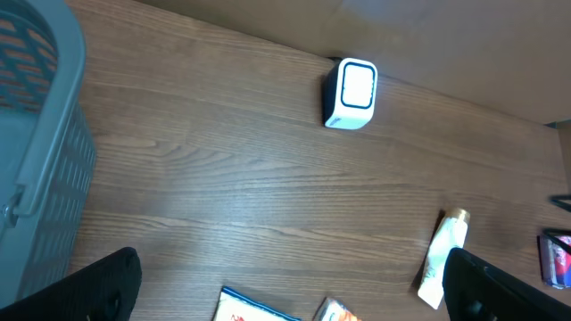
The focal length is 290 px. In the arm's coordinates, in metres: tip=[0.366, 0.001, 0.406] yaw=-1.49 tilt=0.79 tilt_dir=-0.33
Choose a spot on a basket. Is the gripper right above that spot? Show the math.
Basket: pixel (46, 139)
Spot straight below the gripper: (190, 239)
Offset right in the picture ≈ -0.122 m
Offset up in the picture ≈ 0.072 m
Picture right, in the arm's axes = (cos(yaw), sin(yaw)) = (cos(-1.49), sin(-1.49)) = (0.081, -0.997)
Picture up, in the arm's axes = (-sin(yaw), cos(yaw)) = (0.997, 0.081)
Move = offset right × picture right + offset up × picture up = -0.122 × (0.081, -0.997) + 0.072 × (0.997, 0.081) = (0.062, 0.127) m
Target = tip + move = (0.366, 0.001) + (0.062, 0.127) = (0.428, 0.128) m
Distance to move = √(0.062² + 0.127²) = 0.141 m
Lined up (within 0.02 m)? 0.141 ≥ 0.02, so no
